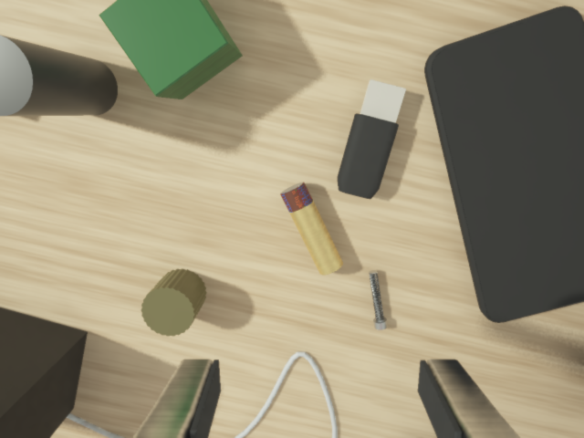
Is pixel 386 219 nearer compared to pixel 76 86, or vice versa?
pixel 76 86

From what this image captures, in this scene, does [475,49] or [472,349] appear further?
[472,349]

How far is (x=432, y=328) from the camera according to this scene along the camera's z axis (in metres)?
0.239

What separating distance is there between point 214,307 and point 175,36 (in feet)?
0.482

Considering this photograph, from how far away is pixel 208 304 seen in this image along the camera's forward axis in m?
0.241

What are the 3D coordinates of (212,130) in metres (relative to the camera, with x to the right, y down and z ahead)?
(-0.042, -0.047, 0.215)

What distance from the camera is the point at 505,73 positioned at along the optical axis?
0.638 ft

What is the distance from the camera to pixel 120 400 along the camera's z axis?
260mm

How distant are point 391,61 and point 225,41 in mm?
85

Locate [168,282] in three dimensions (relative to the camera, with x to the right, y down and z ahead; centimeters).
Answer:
(-6.6, 3.4, 21.7)

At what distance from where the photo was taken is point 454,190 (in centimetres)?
21.1

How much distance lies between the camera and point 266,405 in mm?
253

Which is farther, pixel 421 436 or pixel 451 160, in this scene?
pixel 421 436

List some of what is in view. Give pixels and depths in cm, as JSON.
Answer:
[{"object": "phone", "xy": [516, 159], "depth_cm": 20.4}, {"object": "block", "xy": [172, 42], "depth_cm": 16.9}, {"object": "cap", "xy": [174, 302], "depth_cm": 21.2}, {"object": "cylinder", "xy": [52, 81], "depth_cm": 15.8}, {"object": "bolt", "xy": [377, 302], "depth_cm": 23.0}, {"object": "battery", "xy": [312, 228], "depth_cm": 21.2}]

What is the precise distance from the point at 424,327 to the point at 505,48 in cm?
15.3

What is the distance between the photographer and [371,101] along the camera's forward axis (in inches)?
7.81

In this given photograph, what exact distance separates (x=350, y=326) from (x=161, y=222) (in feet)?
0.412

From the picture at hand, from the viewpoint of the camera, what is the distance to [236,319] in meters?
0.242
